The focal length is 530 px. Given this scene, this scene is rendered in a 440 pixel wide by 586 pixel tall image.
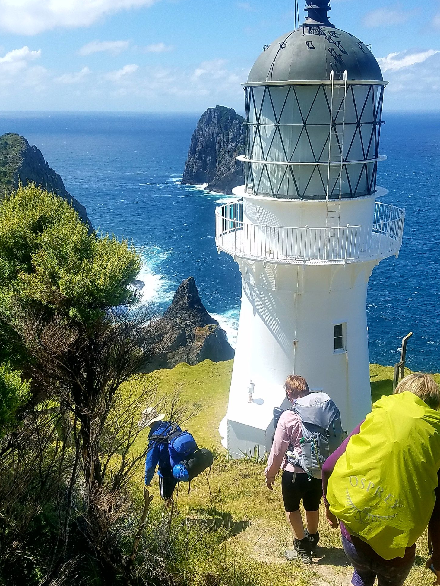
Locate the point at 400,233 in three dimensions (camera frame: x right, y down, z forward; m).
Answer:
(3.78, -1.25, 11.15)

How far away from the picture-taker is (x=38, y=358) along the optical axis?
6822mm

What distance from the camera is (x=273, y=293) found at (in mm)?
11028

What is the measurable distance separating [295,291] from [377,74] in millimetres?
4329

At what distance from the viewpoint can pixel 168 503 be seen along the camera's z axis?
656 centimetres

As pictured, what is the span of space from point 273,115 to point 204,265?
47231 mm

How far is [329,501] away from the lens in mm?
3593

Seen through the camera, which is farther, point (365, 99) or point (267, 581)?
point (365, 99)

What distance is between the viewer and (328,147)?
9862 mm

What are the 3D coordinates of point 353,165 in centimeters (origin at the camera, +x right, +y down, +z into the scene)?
(252, -239, 1014)

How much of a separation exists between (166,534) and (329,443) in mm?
2049

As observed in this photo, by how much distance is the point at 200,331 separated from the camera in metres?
36.8

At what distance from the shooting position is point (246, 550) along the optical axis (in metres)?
6.33

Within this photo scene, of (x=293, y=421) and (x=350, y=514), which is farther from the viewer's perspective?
(x=293, y=421)

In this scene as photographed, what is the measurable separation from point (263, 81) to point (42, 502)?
7960 millimetres

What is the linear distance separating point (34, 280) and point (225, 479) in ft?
16.9

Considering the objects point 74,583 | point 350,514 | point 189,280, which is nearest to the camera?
point 350,514

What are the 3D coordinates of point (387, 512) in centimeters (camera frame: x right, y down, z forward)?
(107, 140, 331)

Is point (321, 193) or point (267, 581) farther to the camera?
point (321, 193)

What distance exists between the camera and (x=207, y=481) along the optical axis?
9.66 m

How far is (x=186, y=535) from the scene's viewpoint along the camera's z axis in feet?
20.2

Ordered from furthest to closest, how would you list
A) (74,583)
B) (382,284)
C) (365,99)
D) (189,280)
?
(382,284) → (189,280) → (365,99) → (74,583)

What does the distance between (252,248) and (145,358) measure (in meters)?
3.46
